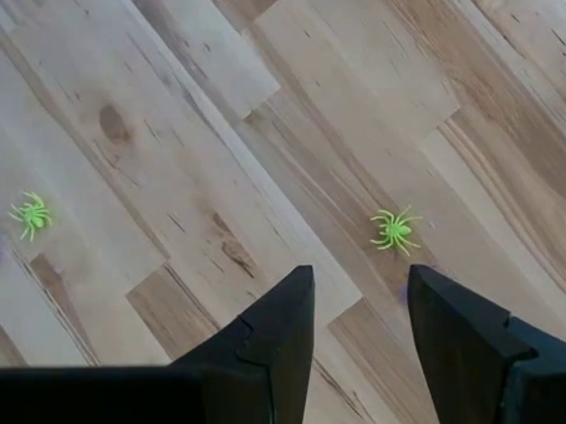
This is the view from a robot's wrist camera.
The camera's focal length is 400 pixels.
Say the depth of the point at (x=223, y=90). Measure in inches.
11.3 inches
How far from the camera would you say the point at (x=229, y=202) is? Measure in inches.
11.1 inches
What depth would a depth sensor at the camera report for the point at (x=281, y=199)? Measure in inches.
10.8 inches
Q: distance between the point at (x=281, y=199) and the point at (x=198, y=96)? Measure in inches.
3.7 inches
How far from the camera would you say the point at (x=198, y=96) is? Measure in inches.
11.4 inches
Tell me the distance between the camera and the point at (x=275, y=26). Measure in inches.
11.0 inches
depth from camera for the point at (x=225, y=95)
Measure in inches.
11.3 inches
